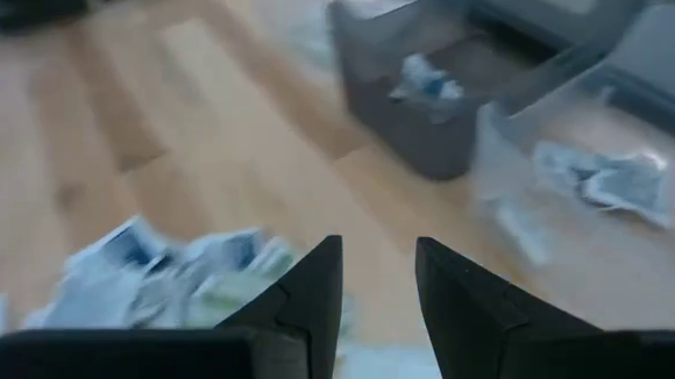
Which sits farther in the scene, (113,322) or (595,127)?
(595,127)

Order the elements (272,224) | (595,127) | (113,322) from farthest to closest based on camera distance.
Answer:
(595,127) → (272,224) → (113,322)

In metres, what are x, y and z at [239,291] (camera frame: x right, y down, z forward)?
(-0.053, 0.055, 0.206)

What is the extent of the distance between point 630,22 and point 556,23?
0.07 metres

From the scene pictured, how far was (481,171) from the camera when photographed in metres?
0.21

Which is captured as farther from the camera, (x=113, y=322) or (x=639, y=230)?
(x=639, y=230)

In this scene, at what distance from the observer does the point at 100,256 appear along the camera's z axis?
9.25 inches

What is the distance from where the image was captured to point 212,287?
20.7 centimetres

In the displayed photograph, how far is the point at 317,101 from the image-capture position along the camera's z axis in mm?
324

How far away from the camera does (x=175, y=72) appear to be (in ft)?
1.17

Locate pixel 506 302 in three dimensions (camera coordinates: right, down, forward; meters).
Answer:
(0.030, 0.020, 0.066)

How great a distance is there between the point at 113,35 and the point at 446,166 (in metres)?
0.38

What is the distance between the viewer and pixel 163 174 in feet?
0.92

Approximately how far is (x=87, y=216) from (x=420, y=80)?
26.8cm

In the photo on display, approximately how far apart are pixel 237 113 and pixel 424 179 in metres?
0.17

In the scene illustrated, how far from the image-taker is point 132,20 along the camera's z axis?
423mm

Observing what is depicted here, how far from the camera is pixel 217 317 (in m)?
0.20

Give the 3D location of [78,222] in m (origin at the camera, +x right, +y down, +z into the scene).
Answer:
(-0.175, 0.022, 0.256)

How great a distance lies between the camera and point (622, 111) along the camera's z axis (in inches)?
11.55

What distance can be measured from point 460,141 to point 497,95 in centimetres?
3.4

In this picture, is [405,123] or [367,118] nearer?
[405,123]

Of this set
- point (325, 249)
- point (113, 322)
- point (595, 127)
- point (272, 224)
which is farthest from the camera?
point (595, 127)

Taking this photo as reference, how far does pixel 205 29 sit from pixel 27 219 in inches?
9.92
